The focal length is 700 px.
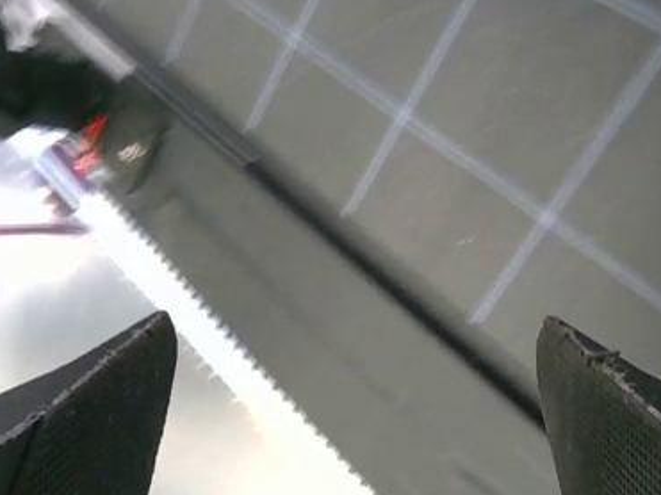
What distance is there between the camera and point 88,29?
0.602m

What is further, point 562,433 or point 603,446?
point 562,433

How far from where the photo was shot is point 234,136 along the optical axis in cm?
49.8

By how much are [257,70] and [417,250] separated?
0.582 ft

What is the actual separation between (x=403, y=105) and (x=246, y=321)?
7.31 inches

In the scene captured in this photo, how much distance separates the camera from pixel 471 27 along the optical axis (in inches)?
14.93

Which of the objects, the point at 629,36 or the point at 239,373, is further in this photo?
the point at 239,373

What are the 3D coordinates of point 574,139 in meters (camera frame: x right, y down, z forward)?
(0.123, -0.054, 0.345)

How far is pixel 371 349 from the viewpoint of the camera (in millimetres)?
423

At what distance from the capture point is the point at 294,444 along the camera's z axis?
0.461 m

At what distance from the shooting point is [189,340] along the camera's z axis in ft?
1.724

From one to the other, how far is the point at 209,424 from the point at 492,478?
0.223 metres

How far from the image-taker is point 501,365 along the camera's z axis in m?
0.375

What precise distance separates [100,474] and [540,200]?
11.59 inches

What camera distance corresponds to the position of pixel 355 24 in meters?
0.430

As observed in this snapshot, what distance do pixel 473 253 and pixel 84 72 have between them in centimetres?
35.9

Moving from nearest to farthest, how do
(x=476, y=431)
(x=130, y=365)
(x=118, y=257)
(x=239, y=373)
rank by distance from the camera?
(x=130, y=365) < (x=476, y=431) < (x=239, y=373) < (x=118, y=257)

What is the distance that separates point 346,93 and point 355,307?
0.436 ft

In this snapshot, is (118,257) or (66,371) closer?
(66,371)

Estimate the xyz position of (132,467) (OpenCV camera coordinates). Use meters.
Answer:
(-0.034, 0.038, 0.121)

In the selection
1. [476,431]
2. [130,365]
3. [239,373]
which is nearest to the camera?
[130,365]

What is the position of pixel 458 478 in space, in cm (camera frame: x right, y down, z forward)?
(7.2, 12.9, 38.6)

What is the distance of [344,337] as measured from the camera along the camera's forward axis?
0.436 m
